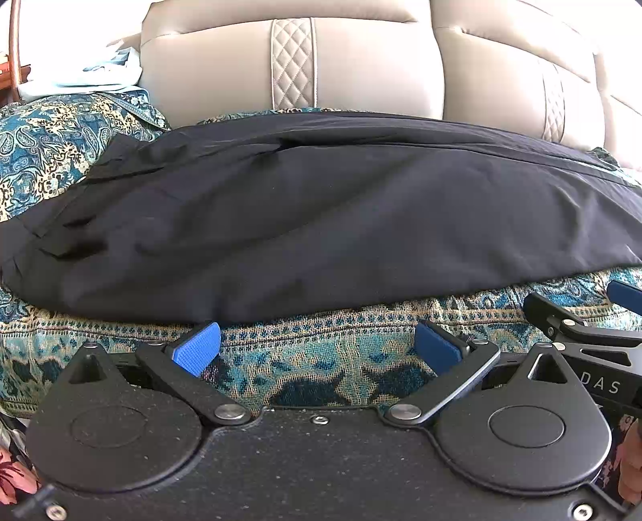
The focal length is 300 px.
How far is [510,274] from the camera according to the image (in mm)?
169

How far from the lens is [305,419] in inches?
2.26

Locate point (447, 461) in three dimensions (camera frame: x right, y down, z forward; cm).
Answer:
(2.4, 3.9, 4.1)

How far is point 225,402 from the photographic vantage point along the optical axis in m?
0.062

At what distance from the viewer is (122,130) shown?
41.7cm

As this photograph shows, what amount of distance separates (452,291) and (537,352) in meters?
0.088

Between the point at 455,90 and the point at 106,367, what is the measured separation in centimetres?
72.1

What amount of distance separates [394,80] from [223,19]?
1.297ft

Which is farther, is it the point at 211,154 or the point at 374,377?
the point at 211,154

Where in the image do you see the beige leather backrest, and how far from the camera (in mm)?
(361, 63), 506 mm

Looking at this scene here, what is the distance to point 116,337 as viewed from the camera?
143mm

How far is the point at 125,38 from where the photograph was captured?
0.561 meters

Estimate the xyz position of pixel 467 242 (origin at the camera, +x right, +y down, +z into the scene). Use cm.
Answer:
(10.1, -0.7, 18.8)

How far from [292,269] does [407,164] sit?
154 millimetres

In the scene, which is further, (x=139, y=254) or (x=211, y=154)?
(x=211, y=154)

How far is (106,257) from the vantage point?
0.526ft

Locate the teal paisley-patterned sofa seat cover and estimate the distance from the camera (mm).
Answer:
(329,361), 143 mm

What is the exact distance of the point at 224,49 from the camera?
481 millimetres

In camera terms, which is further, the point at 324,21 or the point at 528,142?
the point at 324,21
